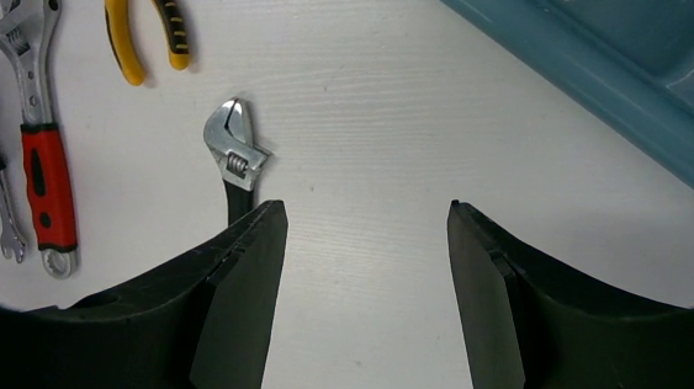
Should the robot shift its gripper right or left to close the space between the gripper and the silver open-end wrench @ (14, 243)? Left
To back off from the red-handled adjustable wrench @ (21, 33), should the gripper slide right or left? Right
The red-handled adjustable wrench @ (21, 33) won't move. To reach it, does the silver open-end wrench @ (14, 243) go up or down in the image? Up
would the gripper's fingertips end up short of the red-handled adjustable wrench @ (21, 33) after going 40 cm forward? Nope
